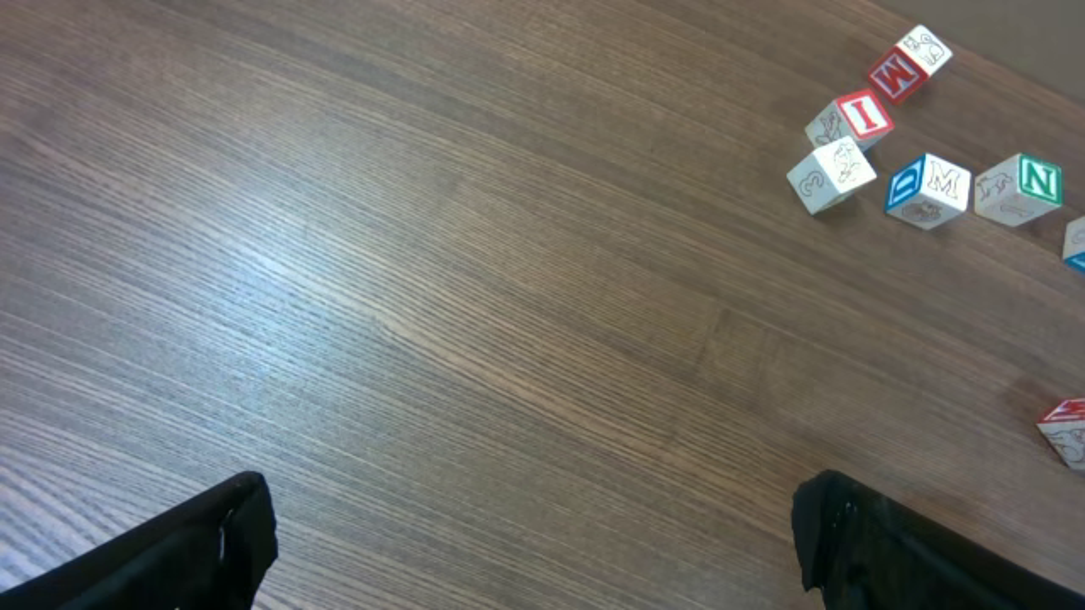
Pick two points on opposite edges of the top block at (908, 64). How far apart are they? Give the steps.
True size ≈ 3.0 cm
Opposite edges: (892, 48), (924, 80)
Size in the image = √((924 − 892)² + (80 − 48)²) = 45 px
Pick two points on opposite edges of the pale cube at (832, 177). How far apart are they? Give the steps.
True size ≈ 3.1 cm
Opposite edges: (815, 152), (845, 197)
Size in the image = √((845 − 815)² + (197 − 152)²) = 54 px
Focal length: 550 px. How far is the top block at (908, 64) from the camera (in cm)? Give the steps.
Distance from the camera = focal length × true size / size in the image = 550 × 3.0 / 45 = 36.7 cm
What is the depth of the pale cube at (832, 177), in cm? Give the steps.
Distance from the camera = focal length × true size / size in the image = 550 × 3.1 / 54 = 31.6 cm
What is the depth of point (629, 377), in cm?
29.1
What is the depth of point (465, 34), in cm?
34.2
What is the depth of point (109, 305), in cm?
26.2
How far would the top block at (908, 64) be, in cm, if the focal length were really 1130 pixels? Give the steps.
Distance from the camera = focal length × true size / size in the image = 1130 × 3.0 / 45 = 75.3 cm
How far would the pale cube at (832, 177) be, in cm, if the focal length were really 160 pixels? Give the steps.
Distance from the camera = focal length × true size / size in the image = 160 × 3.1 / 54 = 9.2 cm
